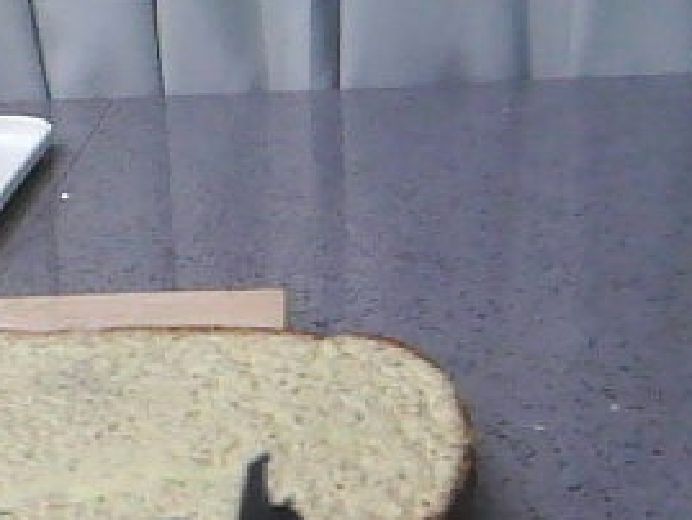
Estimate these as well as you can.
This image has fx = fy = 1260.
Question: Where along the depth axis is the point at <541, 248>, counting from the camera, in millimeters?
Answer: 503 mm.

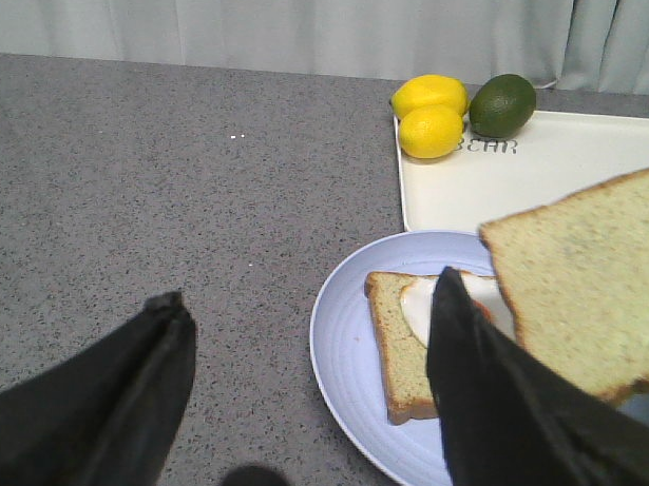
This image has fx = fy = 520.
Question: Where along the depth axis is the point at <604, 215>, counting from the camera, in millimeters?
Answer: 268 mm.

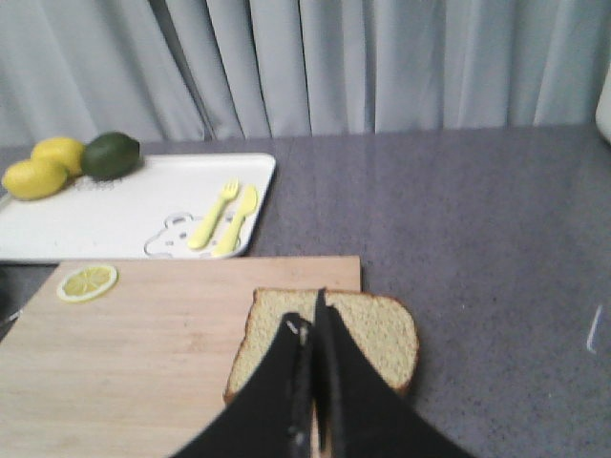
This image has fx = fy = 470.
Question: Where along the depth axis is the point at <138, 107>, counting from the camera, in millimeters?
Answer: 810 mm.

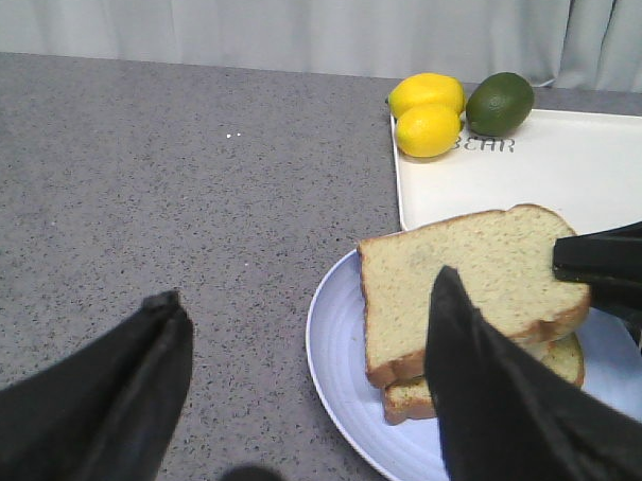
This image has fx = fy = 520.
Question: Where along the depth axis is the point at <504, 304>, counting from the camera, in millimeters?
Answer: 322 mm.

